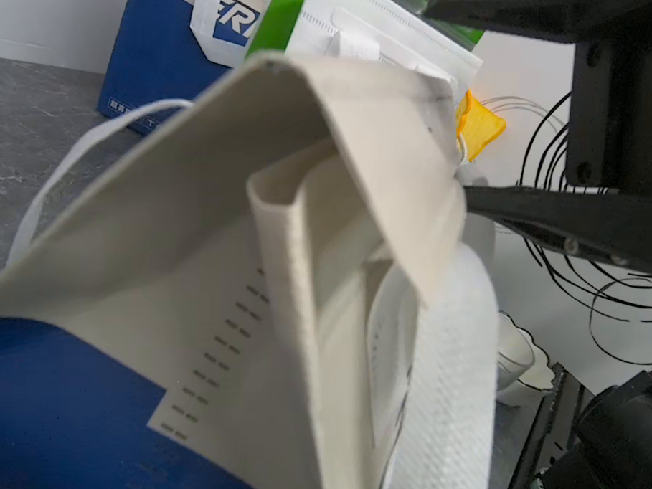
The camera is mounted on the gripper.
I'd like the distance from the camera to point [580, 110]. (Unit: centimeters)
Approximately 18.2 cm.

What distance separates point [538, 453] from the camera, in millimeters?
Approximately 509 mm.

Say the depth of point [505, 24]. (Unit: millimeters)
Approximately 153 mm.

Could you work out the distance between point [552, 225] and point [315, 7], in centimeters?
Approximately 18.7 cm.

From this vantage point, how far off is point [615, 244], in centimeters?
Approximately 13.5 cm.

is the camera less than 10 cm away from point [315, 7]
No.

